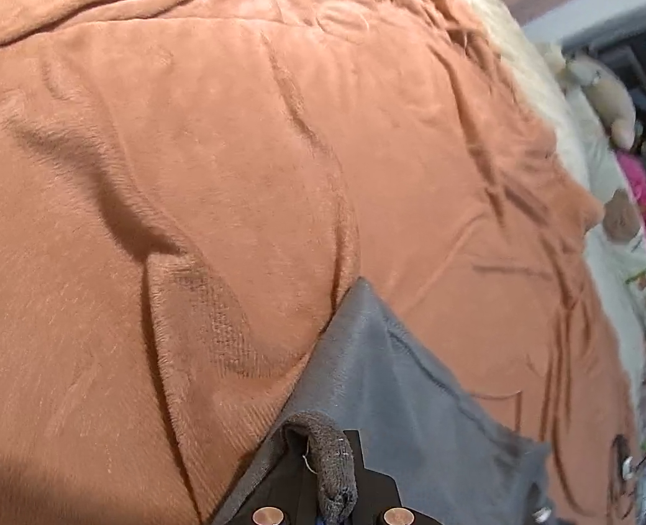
<question>the depth at point (436, 237) (cm)?</question>
<answer>Looks like 27.9 centimetres.</answer>
<question>What is the distance between the camera and point (466, 107) (cm)?</question>
<answer>Estimated at 38.9 centimetres.</answer>
<question>So how far is point (436, 237) from point (5, 312) (cm)?</question>
<answer>~26.7 centimetres</answer>
